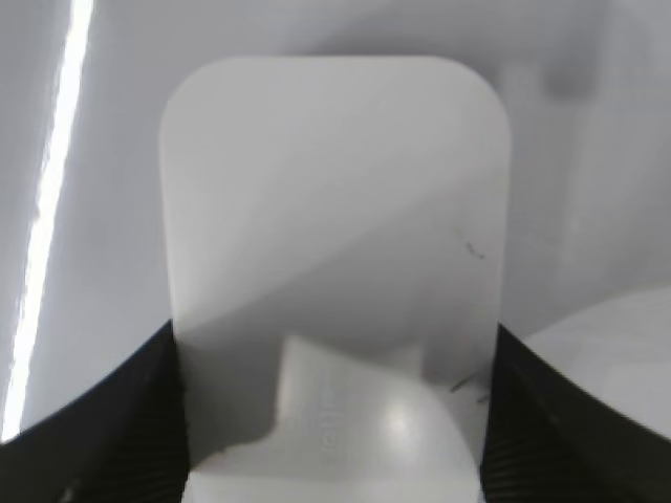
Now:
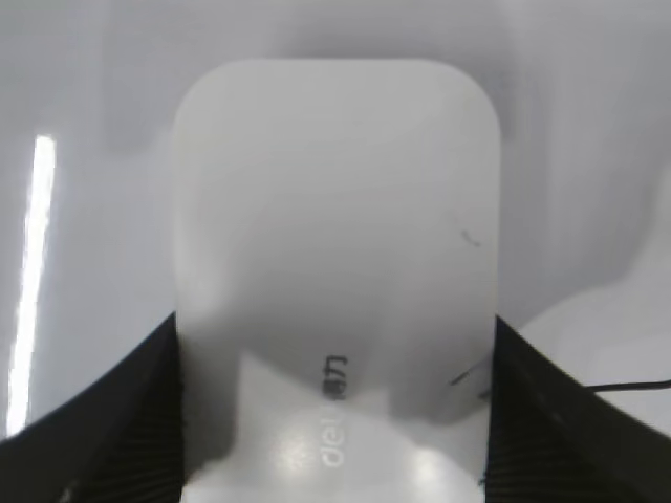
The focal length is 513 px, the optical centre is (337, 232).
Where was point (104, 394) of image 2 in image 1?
on the gripper
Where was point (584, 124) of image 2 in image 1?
out of view
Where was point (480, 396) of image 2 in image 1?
moved
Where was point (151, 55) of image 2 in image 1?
out of view
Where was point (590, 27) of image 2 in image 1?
out of view
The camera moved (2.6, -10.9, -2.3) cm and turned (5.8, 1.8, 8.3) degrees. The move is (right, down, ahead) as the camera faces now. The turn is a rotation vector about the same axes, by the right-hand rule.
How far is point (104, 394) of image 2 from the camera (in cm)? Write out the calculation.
Same point in image 1: it moves with the camera, so can't triangulate
Estimated depth ≈ 8.1 cm
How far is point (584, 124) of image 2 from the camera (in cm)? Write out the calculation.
Same point in image 1: out of view, so can't triangulate
Estimated depth ≈ 12.5 cm
